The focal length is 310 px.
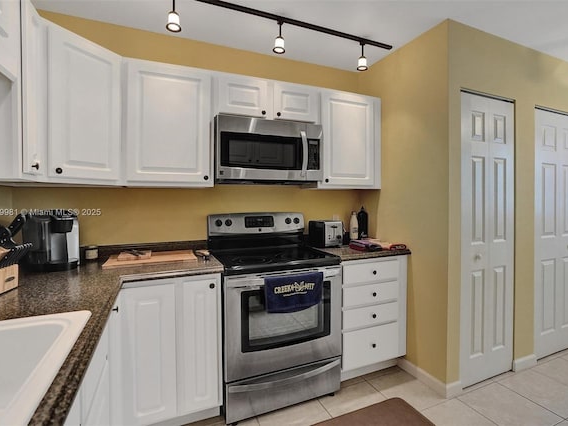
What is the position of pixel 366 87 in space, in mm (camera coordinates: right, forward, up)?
(775, 2874, 1176)

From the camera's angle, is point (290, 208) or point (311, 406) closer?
point (311, 406)

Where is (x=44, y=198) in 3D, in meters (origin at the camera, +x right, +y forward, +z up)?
(-1.55, 2.05, 0.09)

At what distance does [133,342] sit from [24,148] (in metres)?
1.07

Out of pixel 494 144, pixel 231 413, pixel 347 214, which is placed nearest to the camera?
pixel 231 413

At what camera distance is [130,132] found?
194 centimetres

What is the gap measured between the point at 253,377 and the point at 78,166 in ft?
5.23

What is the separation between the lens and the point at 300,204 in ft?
9.09

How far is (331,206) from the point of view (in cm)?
290

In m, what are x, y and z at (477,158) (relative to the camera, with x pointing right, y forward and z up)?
(1.38, 2.16, 0.39)

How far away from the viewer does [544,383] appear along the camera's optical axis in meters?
2.20

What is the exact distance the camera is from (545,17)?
6.53ft

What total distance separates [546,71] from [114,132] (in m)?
3.27

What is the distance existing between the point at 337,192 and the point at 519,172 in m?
1.44

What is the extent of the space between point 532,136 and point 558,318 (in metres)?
1.59

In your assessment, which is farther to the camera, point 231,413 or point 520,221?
point 520,221

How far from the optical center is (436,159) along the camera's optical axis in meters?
2.13

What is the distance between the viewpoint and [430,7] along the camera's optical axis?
1924 millimetres

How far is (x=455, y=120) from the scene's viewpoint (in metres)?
2.05

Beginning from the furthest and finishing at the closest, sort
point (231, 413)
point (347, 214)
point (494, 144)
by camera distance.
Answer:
point (347, 214), point (494, 144), point (231, 413)

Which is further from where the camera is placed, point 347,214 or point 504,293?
point 347,214

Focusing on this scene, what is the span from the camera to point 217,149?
6.82 feet

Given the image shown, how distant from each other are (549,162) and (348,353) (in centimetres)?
228
